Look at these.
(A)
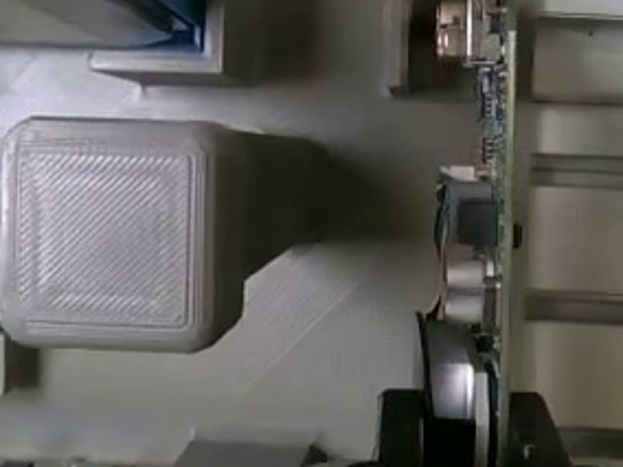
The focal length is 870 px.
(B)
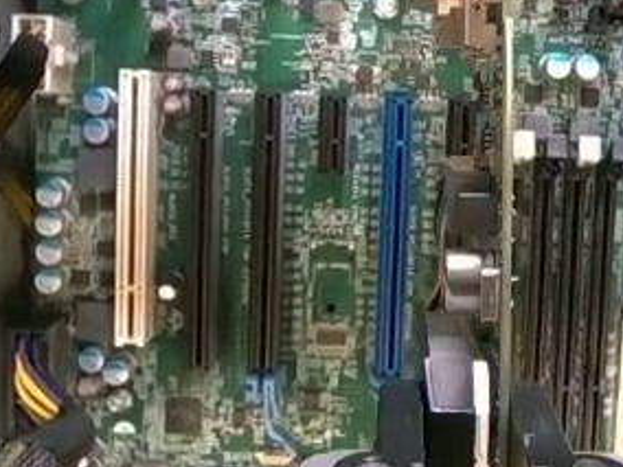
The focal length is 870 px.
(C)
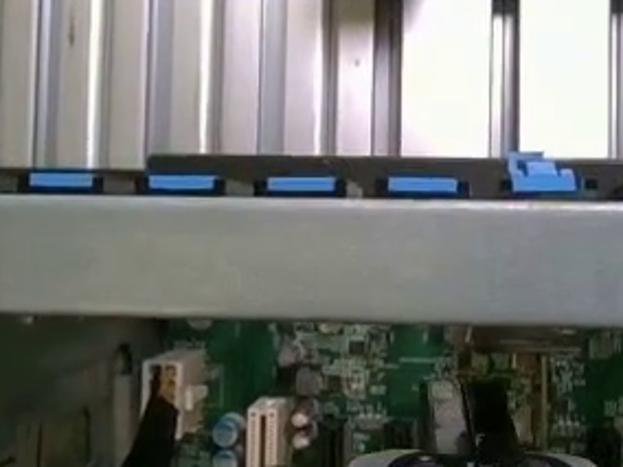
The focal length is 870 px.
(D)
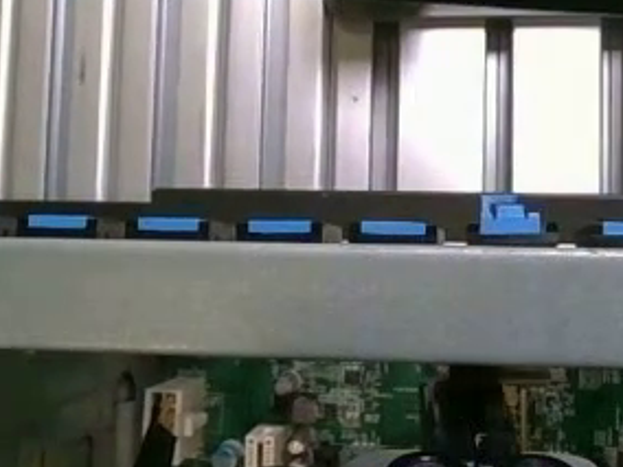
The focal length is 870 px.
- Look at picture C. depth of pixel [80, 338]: 9.6 in.
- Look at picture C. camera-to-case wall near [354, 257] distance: 4.6 in.
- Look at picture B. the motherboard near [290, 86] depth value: 11.0 in.
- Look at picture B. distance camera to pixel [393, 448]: 4.9 in.
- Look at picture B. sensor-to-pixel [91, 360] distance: 11.2 in.
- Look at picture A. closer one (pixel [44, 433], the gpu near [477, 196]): The gpu near [477, 196].
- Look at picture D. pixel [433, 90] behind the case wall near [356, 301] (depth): 6.7 in.
